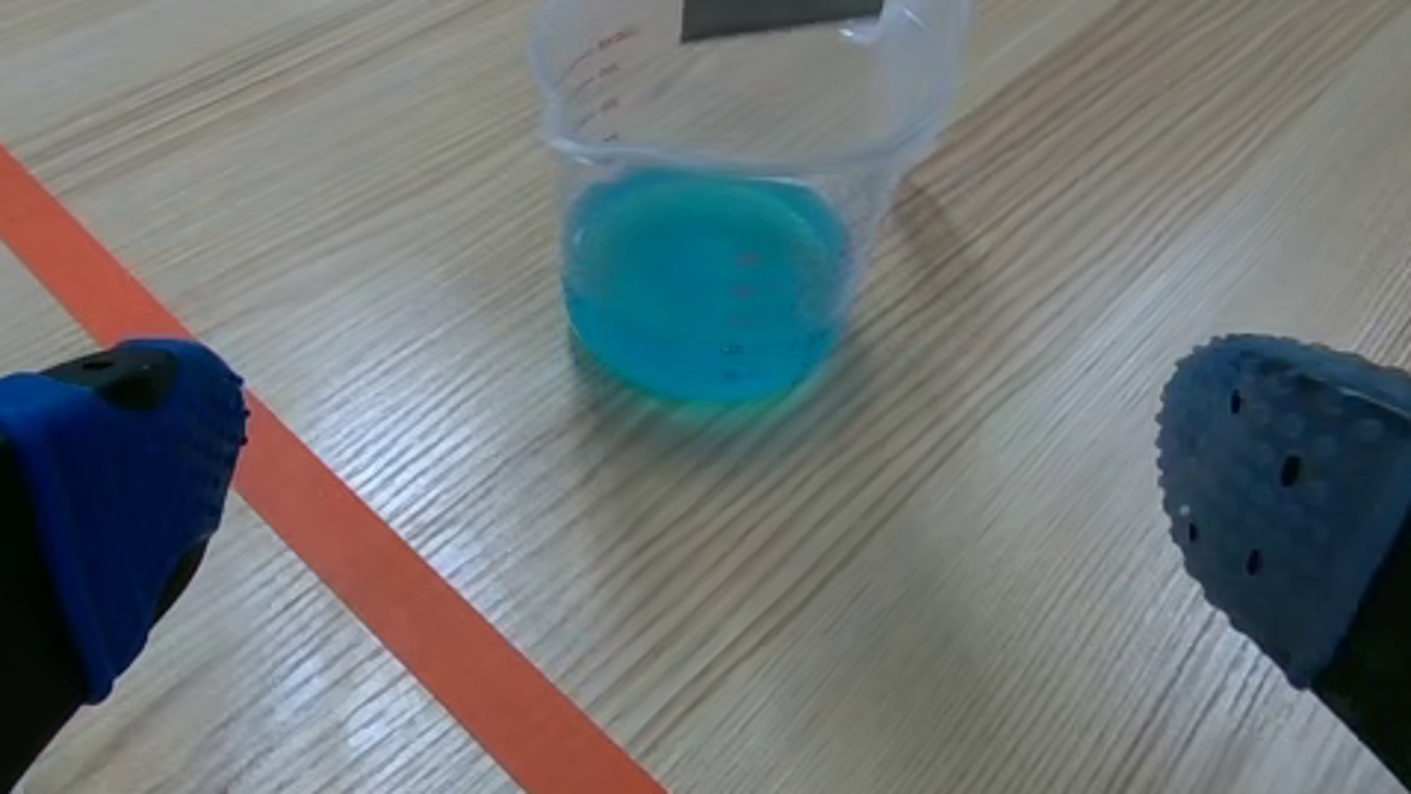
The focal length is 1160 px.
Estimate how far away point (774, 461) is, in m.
0.288
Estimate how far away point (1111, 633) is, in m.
0.257
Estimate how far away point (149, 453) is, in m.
0.097
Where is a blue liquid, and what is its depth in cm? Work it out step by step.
Pixel: (704, 284)
Opposite edges: (565, 275), (841, 298)
Size in pixels = √((841 − 565)² + (298 − 275)²) = 277 px
True size ≈ 6.8 cm
Depth = focal length × true size / size in pixels = 1160 × 6.8 / 277 = 28.5 cm
